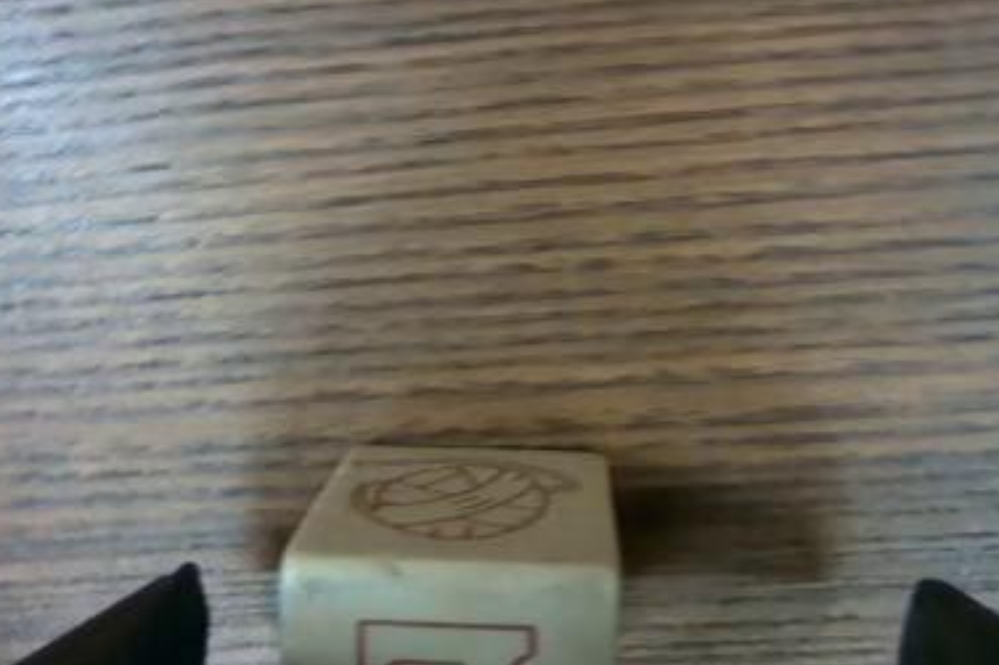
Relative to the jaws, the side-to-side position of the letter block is 9 mm to the left.
